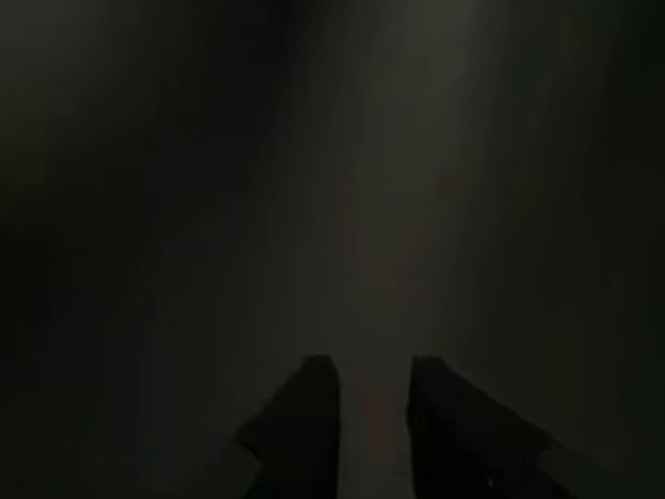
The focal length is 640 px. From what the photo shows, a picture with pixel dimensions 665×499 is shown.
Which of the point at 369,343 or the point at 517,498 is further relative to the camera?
the point at 369,343

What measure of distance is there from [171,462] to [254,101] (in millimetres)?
144

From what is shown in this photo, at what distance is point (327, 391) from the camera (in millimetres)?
90

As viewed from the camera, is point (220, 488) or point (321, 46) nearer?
point (220, 488)

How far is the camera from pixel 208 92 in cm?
25.8

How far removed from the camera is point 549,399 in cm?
19.9

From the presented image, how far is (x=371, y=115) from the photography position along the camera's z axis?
258 mm

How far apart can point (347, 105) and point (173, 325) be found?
0.379 feet

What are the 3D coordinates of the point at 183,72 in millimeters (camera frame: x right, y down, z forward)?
(-62, -73, 263)

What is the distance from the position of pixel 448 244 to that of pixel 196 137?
0.336 ft

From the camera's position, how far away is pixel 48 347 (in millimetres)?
193

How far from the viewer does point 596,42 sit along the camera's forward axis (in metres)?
0.294

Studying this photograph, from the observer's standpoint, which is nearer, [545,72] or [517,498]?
[517,498]

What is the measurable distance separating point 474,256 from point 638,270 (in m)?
0.058

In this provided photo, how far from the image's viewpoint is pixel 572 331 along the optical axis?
0.697 feet

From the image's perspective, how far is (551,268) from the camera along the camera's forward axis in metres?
0.226

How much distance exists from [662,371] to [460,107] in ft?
0.407

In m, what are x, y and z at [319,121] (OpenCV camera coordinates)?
(-0.005, -0.050, 0.254)

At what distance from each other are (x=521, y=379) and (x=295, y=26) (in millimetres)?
177

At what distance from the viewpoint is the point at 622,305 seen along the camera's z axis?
220 millimetres

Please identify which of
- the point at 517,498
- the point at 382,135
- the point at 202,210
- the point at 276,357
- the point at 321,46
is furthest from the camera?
the point at 321,46

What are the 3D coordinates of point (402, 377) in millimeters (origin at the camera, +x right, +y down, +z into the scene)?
(22, 40, 198)

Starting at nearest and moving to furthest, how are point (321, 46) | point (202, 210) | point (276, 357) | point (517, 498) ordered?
1. point (517, 498)
2. point (276, 357)
3. point (202, 210)
4. point (321, 46)
